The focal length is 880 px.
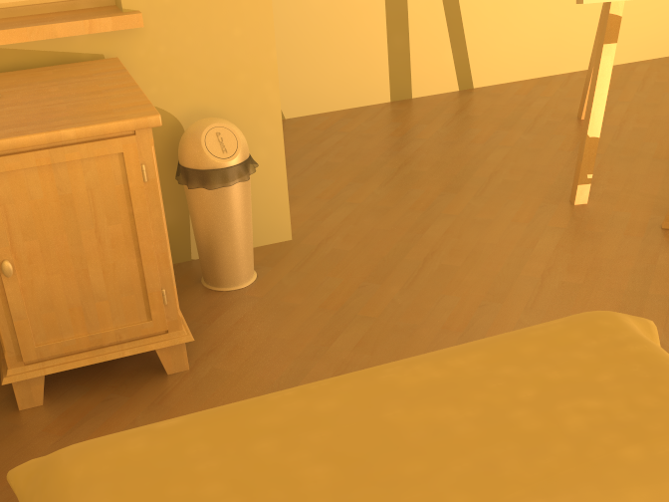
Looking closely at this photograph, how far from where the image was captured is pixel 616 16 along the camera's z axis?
3121 millimetres

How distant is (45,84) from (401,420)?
150 cm

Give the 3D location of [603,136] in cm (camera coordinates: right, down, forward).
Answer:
(120, -50, 395)

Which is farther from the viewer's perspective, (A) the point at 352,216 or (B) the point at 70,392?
(A) the point at 352,216

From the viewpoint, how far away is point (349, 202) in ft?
11.2

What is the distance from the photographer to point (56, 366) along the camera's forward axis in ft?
7.35

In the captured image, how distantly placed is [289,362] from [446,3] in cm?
272

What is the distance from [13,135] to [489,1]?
10.5 feet

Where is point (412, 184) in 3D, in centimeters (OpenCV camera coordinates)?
(31, -26, 356)

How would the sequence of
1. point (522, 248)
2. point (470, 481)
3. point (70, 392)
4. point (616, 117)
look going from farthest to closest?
point (616, 117) > point (522, 248) > point (70, 392) > point (470, 481)

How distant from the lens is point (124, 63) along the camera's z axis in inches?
106

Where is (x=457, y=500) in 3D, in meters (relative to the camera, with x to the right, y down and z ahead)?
(0.18, 0.36, 1.26)

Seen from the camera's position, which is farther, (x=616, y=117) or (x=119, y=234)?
(x=616, y=117)

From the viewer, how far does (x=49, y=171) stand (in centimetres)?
206

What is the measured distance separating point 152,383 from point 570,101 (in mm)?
2917

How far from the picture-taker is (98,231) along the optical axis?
2159 millimetres

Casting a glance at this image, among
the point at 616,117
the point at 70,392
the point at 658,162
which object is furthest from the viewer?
the point at 616,117

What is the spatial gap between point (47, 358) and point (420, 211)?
1554 millimetres

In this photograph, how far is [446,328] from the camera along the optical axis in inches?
99.6

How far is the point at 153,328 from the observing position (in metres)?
2.30

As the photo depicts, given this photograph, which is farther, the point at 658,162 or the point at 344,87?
the point at 344,87

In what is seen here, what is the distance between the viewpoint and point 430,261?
115 inches

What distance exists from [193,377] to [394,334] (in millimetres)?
581
